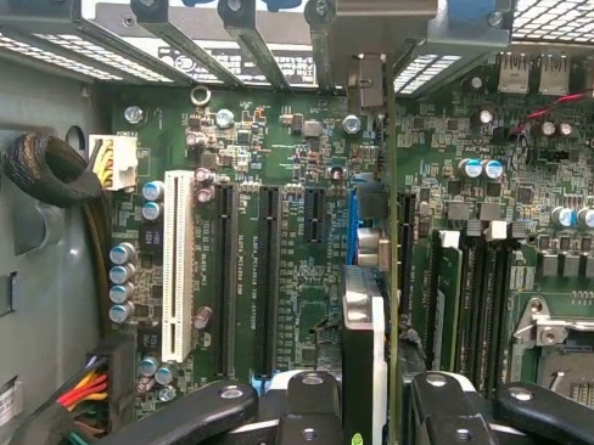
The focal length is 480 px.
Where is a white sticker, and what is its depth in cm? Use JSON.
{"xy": [10, 395], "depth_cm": 16.8}
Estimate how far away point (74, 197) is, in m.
0.167
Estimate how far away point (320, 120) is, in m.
0.221
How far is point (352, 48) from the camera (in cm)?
12.6
